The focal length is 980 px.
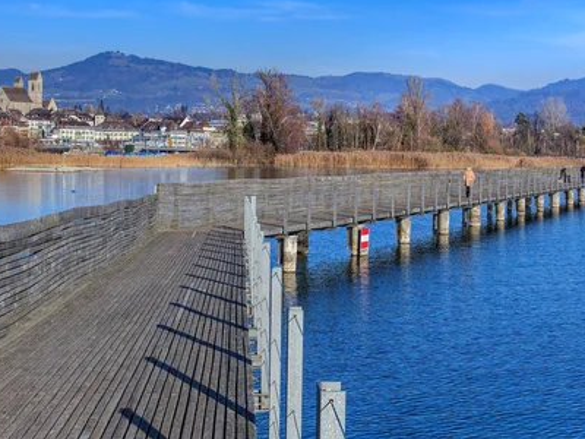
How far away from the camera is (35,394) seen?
329 inches

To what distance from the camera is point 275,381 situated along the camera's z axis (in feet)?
27.9

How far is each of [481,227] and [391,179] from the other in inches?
369

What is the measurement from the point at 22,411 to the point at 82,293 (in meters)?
6.53

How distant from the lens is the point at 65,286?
46.8 feet

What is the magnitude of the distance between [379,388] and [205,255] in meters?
5.86

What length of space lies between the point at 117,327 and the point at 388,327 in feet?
27.7

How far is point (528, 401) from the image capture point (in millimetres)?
13859

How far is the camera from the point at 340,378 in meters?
14.6

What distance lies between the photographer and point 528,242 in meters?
36.0

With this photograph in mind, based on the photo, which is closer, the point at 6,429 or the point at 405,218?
the point at 6,429

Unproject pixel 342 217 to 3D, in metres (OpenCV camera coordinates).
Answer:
(1.47, -0.07, 28.63)

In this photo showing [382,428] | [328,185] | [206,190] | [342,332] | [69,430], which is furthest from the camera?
[328,185]

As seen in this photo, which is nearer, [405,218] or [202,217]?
[202,217]

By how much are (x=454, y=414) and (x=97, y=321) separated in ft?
15.8

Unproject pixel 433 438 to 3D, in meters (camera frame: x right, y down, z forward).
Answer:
(1.71, 2.66, 12.07)

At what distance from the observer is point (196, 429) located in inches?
289

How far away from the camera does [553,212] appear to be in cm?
5104

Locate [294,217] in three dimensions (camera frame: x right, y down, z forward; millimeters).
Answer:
(59, -62, 27418)

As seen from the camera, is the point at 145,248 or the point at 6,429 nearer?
the point at 6,429

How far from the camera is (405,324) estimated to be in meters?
19.3

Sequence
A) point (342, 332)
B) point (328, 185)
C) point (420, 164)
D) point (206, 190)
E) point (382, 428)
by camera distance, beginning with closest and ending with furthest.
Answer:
point (382, 428) < point (342, 332) < point (206, 190) < point (328, 185) < point (420, 164)

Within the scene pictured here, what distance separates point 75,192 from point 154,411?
140ft
